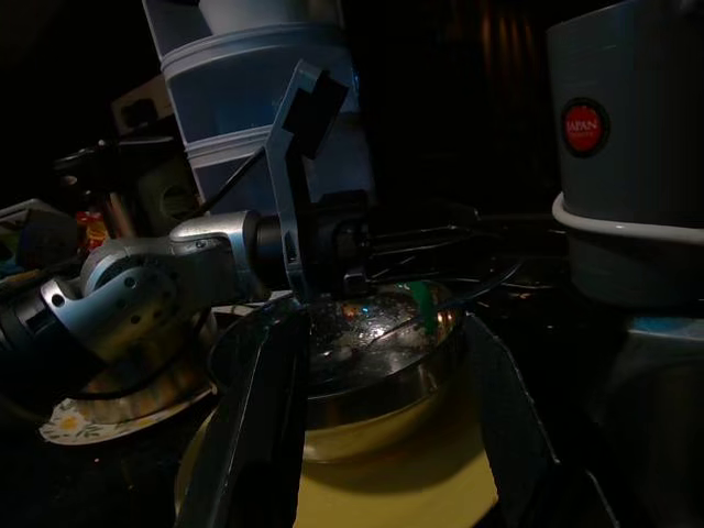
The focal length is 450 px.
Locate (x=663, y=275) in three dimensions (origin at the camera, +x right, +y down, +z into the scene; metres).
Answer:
(0.250, 0.016, 0.350)

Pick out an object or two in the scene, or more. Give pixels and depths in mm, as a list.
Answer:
- plate (440, 485): 231 mm
- bowl (373, 367): 297 mm

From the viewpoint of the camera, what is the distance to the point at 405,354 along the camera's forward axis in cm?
29.3

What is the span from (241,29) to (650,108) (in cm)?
39.7

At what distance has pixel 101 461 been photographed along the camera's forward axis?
0.34 metres

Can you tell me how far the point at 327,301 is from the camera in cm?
25.3

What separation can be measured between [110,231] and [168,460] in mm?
560

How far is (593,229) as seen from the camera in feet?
1.18

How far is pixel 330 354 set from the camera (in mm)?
323

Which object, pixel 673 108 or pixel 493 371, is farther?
pixel 673 108

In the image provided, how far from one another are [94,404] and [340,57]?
44.7 cm

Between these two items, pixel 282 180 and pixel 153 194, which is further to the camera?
pixel 153 194

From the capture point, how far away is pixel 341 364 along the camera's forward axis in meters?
0.31

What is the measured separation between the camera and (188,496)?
63mm

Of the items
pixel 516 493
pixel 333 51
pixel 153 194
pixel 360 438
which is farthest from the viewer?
pixel 153 194

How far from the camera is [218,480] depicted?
0.06 m

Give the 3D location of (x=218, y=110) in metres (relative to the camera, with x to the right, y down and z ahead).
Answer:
(-0.154, -0.169, 0.519)

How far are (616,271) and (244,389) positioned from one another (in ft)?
1.25
